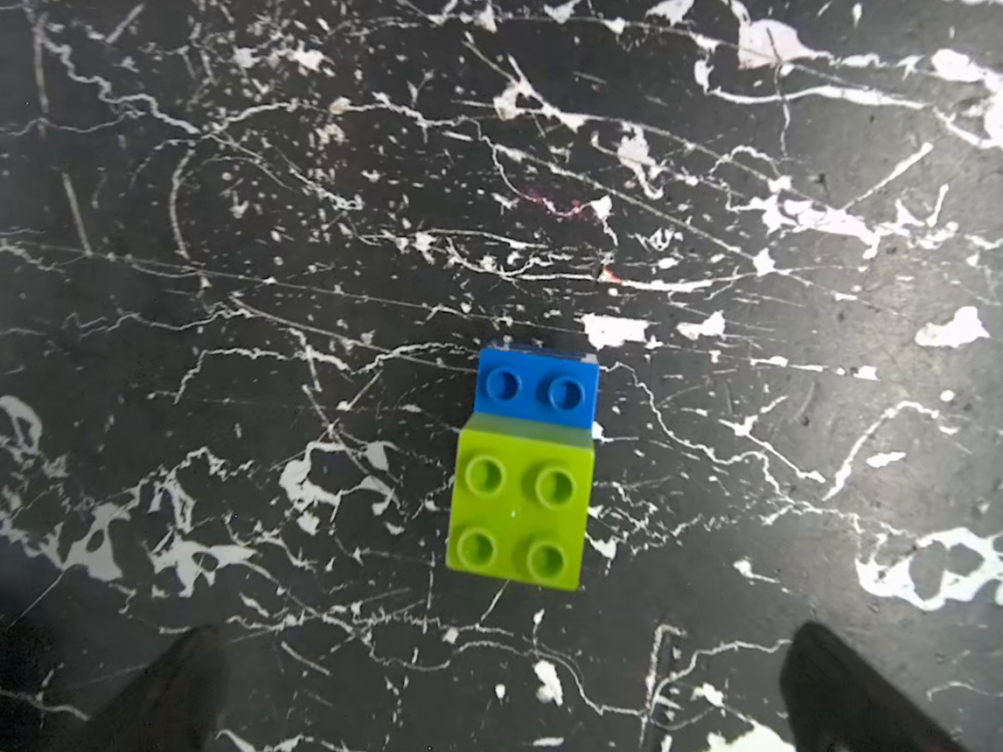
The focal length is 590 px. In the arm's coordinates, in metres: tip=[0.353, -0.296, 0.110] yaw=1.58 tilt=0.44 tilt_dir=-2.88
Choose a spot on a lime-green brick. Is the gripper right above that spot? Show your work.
Lime-green brick: at (525, 463)
Going straight down, the gripper lands at: (531, 557)
Offset right in the image: about -0.002 m
Offset up in the image: about 0.020 m
Image right, in the arm's axes = (cos(yaw), sin(yaw)) = (cos(1.58), sin(1.58)) = (-0.009, 1.000)
Image up, in the arm's axes = (-sin(yaw), cos(yaw)) = (-1.000, -0.009)
Move = offset right * image right + offset up * image up = -0.002 * (-0.009, 1.000) + 0.020 * (-1.000, -0.009) = (-0.020, -0.002) m
Goal = tip + move = (0.353, -0.296) + (-0.020, -0.002) = (0.333, -0.298) m
Length of the move = sqrt((-0.020)^2 + (-0.002)^2) = 0.02010 m
Lined up (within 0.02 m)? 0.02010 >= 0.02, so no
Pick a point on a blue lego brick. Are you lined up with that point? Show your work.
Blue lego brick: at (538, 386)
Going straight down, the gripper lands at: (531, 557)
Offset right in the image: about 0.000 m
Offset up in the image: about 0.034 m
Image right, in the arm's axes = (cos(yaw), sin(yaw)) = (cos(1.58), sin(1.58)) = (-0.009, 1.000)
Image up, in the arm's axes = (-sin(yaw), cos(yaw)) = (-1.000, -0.009)
Move = offset right * image right + offset up * image up = 0.000 * (-0.009, 1.000) + 0.034 * (-1.000, -0.009) = (-0.034, 0.000) m
Goal = tip + move = (0.353, -0.296) + (-0.034, 0.000) = (0.319, -0.296) m
Length of the move = sqrt((-0.034)^2 + 0.000^2) = 0.034 m
Lined up (within 0.02 m)? 0.034 >= 0.02, so no
